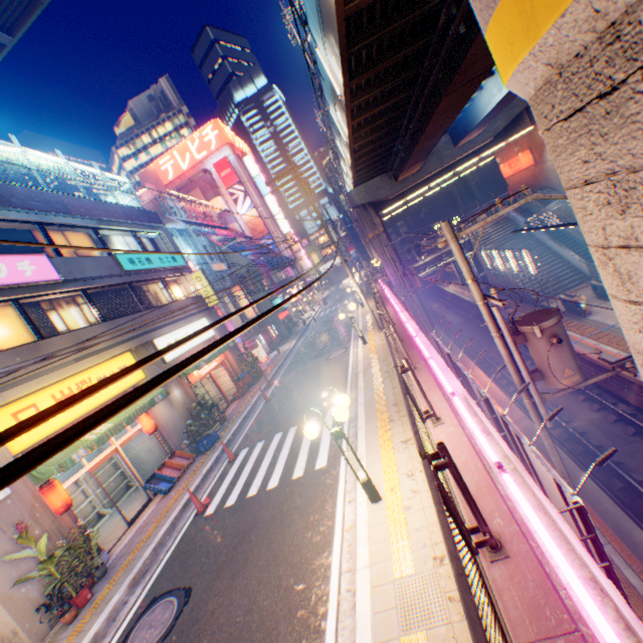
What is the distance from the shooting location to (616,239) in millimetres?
1851

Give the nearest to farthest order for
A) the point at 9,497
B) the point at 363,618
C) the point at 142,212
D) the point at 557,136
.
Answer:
the point at 557,136
the point at 363,618
the point at 9,497
the point at 142,212

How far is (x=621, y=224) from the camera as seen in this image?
1.76 metres

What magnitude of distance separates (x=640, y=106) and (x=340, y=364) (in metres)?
15.1

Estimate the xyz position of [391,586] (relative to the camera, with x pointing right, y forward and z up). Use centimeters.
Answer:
(98, 452, -372)

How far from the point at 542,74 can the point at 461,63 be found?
11294mm

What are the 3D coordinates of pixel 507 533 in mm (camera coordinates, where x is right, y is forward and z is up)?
(1934, 3336, -2205)

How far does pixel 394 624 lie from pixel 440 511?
286 centimetres

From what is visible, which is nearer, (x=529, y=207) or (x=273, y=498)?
(x=273, y=498)

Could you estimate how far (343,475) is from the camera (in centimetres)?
774

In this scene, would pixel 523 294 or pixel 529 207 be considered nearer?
pixel 523 294

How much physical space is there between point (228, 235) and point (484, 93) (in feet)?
100

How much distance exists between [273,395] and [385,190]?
21.0m

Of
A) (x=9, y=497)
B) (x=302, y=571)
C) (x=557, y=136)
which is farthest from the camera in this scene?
(x=9, y=497)

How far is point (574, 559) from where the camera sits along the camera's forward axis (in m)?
3.52

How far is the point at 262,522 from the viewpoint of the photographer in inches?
301

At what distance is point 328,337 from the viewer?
78.7 feet

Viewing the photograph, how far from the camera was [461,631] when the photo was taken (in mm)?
3650

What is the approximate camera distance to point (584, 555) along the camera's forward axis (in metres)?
3.34

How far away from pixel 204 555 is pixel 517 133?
3561cm

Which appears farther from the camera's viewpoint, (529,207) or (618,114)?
(529,207)

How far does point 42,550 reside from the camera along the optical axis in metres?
7.84

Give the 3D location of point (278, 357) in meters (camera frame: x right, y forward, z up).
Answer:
(-3.39, 25.53, -2.83)
